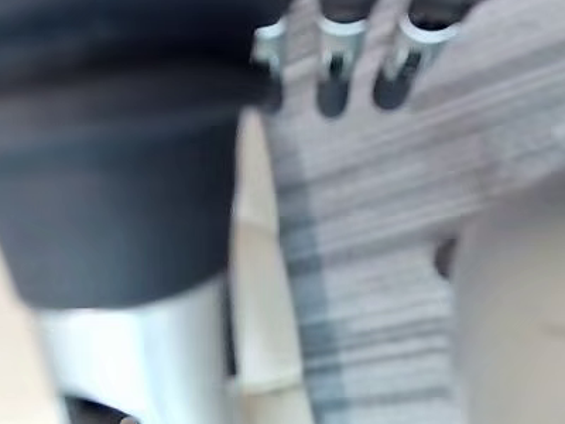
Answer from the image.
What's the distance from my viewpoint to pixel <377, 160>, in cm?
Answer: 66.2 centimetres
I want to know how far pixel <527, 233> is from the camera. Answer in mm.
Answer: 109 millimetres
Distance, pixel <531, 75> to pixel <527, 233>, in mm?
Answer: 593 millimetres
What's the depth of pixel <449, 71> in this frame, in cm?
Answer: 64.3 centimetres
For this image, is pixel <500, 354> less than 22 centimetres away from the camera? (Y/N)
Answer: Y
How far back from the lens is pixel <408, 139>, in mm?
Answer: 647 millimetres
